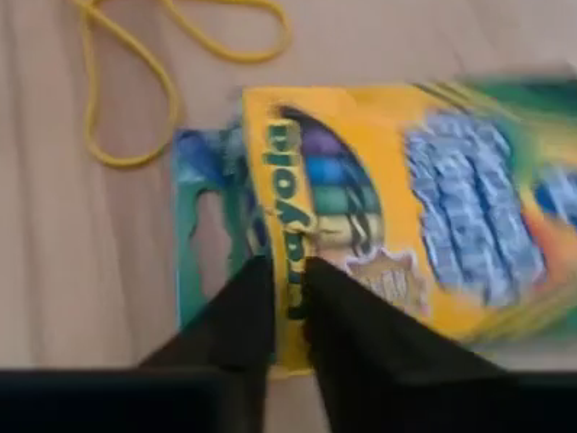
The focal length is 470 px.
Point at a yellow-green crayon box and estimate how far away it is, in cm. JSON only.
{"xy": [437, 183], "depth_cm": 11.2}
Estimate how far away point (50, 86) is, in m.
0.146
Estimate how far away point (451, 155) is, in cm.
11.5
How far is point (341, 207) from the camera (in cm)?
10.7
